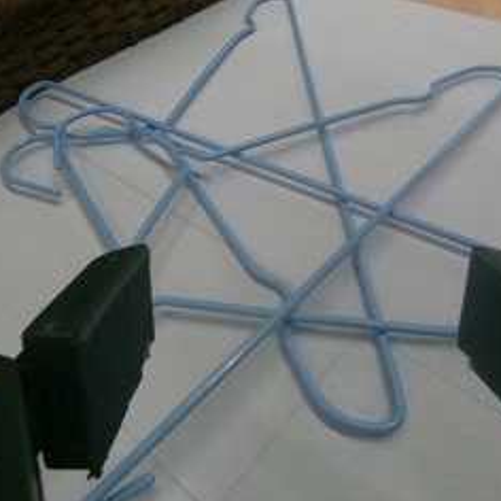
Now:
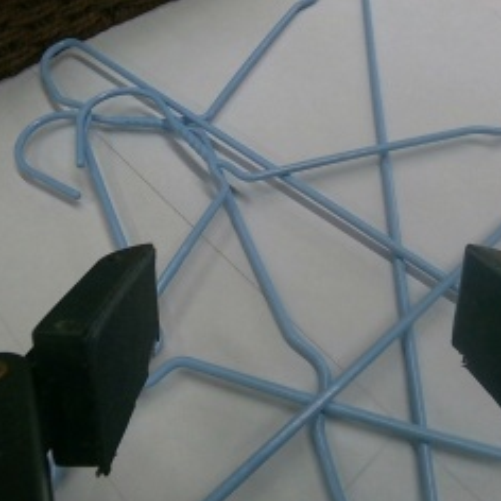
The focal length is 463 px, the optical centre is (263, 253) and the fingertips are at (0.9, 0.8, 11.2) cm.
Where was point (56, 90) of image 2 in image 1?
[33, 118]
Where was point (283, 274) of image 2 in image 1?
[244, 228]
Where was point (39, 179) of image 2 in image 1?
[23, 187]
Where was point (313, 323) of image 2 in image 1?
[273, 260]
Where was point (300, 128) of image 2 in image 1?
[248, 120]
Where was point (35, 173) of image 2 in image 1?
[19, 182]
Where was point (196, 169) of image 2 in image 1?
[161, 163]
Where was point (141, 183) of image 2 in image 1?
[114, 179]
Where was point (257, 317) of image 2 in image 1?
[224, 262]
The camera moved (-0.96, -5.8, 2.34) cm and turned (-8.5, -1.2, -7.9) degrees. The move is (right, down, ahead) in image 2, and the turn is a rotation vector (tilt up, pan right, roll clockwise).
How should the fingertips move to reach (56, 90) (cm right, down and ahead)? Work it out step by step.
In image 1: (33, 118)
Lens distortion: small
Without the rotation = (33, 118) rotated by (8.5, 1.2, 7.9) degrees = (58, 9)
Shift in y = 9 - 90 = -81 px
Pixels from centre = 9 - 253 = -244 px
Depth = (focal length * move down - pixels from centre * move ahead) / shift = (463 * (-5.8) - (-244) * 2.34) / (-81) = (-2685.4 - (-570.96)) / (-81) = -2114.44 / (-81) = 26.1 cm
Right of the camera = (x - centre x) * depth / focal length = (56 - 263) * 26.1 / 463 = -11.7 cm
Down from the camera = (y - centre y) * depth / focal length = (90 - 253) * 26.1 / 463 = -9.2 cm
From the fingertips = (right, down, depth) - fingertips = (-11.7, -9.2, 26.1) - (0.9, 0.8, 11.2) = (-12.6, -10.0, 14.9) cm
Between the fingers? no
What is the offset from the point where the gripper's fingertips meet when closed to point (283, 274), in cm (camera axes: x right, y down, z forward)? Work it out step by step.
In image 1: (244, 228)
Lens distortion: small
Without the rotation = (244, 228) rotated by (8.5, 1.2, 7.9) degrees = (262, 157)
Shift in y = 157 - 274 = -117 px
Pixels from centre = 157 - 253 = -96 px
Depth = (focal length * move down - pixels from centre * move ahead) / shift = (463 * (-5.8) - (-96) * 2.34) / (-117) = (-2685.4 - (-224.64)) / (-117) = -2460.76 / (-117) = 21.0 cm
Right of the camera = (x - centre x) * depth / focal length = (283 - 263) * 21.0 / 463 = 0.9 cm
Down from the camera = (y - centre y) * depth / focal length = (274 - 253) * 21.0 / 463 = 1.0 cm
From the fingertips = (right, down, depth) - fingertips = (0.9, 1.0, 21.0) - (0.9, 0.8, 11.2) = (0.0, 0.2, 9.8) cm
Between the fingers? no
